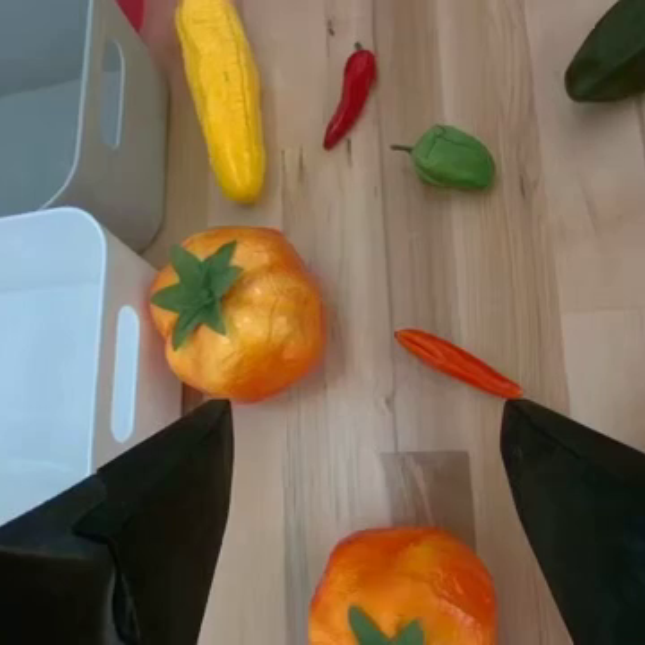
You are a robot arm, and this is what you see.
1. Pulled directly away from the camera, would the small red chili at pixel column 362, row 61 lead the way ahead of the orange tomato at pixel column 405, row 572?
Yes
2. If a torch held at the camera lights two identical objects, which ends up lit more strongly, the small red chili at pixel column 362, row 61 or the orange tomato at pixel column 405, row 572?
The orange tomato
